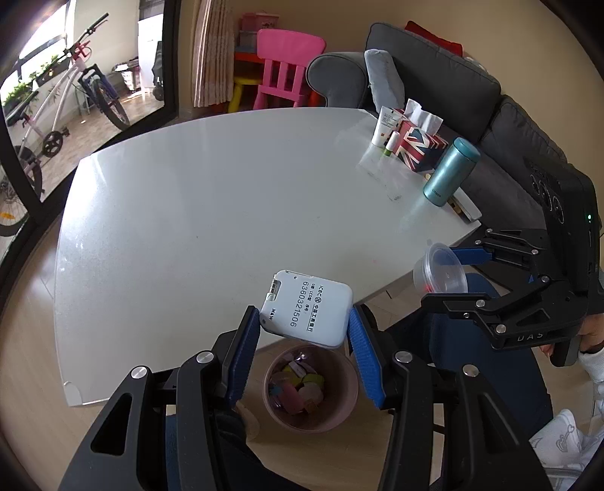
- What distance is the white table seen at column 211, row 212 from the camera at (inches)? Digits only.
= 12.8
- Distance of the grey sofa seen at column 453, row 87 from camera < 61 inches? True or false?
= True.
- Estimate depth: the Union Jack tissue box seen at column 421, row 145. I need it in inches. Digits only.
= 18.0
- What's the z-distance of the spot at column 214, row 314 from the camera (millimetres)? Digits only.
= 251
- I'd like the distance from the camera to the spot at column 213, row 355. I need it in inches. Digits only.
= 3.0
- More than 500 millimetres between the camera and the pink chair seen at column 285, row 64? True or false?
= True.
